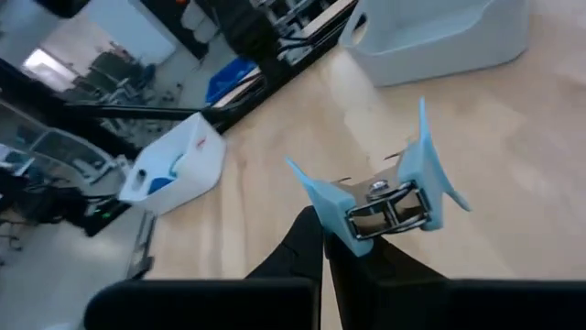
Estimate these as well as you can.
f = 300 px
In three-dimensional space, how far apart are the staple remover at (x=385, y=203) and the wooden table at (x=513, y=146) (cm)? Just the number.
Answer:
24.6
Estimate the camera's range to the spot at pixel (x=229, y=244). Give it in cm. Just the number.
Answer:
41.3
Tell me which of the staple remover at (x=385, y=203) and the wooden table at (x=513, y=146) sits nearer to the lens.
Answer:
staple remover
So how far is the spot at pixel (x=474, y=162) from the spot at pixel (x=333, y=82) (cm)? Just the number.
Answer:
28.0
